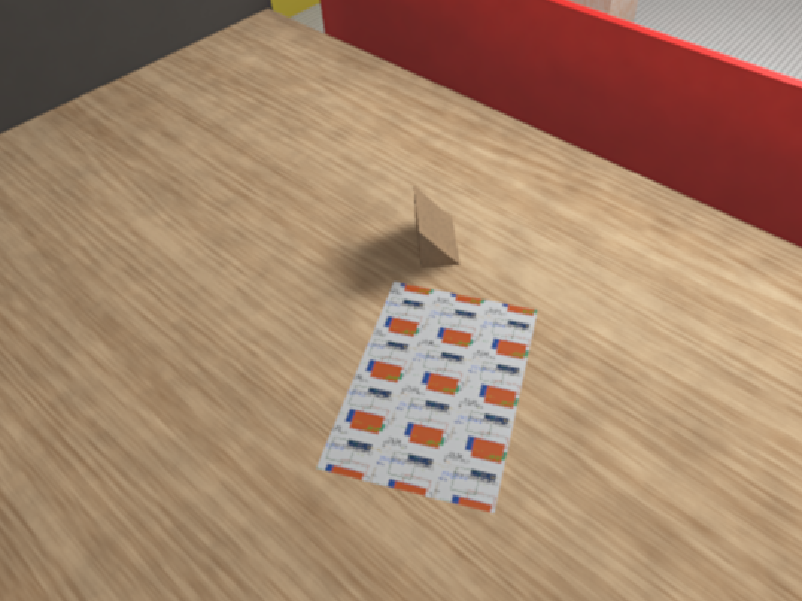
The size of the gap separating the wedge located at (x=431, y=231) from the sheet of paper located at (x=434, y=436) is 35 mm.
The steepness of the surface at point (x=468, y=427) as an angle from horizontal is 0°.
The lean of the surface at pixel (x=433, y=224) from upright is 38°.
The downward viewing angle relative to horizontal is 50°.
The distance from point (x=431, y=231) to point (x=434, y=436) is 302 mm.
